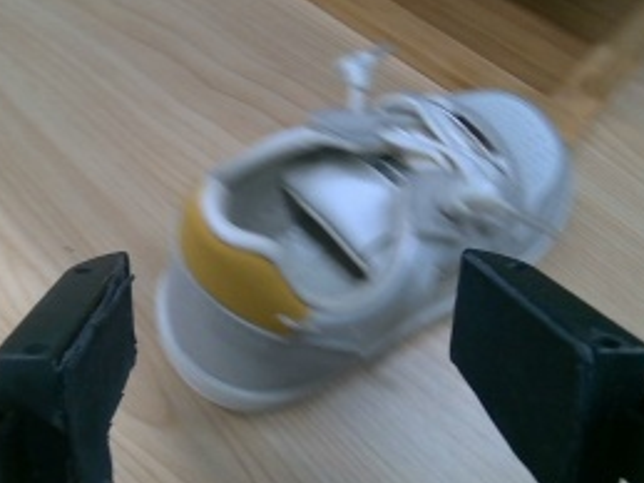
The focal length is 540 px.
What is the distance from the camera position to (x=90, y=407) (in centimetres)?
7.0

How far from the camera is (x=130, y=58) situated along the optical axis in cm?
23.4

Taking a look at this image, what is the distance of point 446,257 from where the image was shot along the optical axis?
153 mm

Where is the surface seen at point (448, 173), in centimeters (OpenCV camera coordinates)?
(3.4, -1.9, 15.3)

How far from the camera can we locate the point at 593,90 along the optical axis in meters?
0.267

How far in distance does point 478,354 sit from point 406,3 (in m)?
0.239

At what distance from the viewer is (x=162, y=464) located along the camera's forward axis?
15.2 cm

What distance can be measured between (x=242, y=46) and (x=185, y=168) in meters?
0.077

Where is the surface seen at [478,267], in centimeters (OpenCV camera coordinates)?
(2.6, 0.4, 9.4)

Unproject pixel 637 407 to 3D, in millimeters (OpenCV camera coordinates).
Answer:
(40, 21, 74)

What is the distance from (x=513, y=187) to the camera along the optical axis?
0.562 ft

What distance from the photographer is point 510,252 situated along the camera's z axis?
185 millimetres

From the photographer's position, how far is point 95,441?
7.2 cm

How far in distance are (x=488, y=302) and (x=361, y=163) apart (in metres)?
0.072

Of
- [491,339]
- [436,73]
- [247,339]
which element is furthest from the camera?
[436,73]

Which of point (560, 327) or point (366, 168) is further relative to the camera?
point (366, 168)

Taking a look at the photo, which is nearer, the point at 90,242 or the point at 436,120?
the point at 436,120

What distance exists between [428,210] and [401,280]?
23mm

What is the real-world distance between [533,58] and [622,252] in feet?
0.353

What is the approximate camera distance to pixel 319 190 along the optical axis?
0.496 feet

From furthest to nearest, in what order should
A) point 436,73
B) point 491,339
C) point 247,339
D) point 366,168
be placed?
point 436,73 → point 366,168 → point 247,339 → point 491,339

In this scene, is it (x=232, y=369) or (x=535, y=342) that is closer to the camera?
(x=535, y=342)

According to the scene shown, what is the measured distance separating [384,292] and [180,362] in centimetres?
6.7
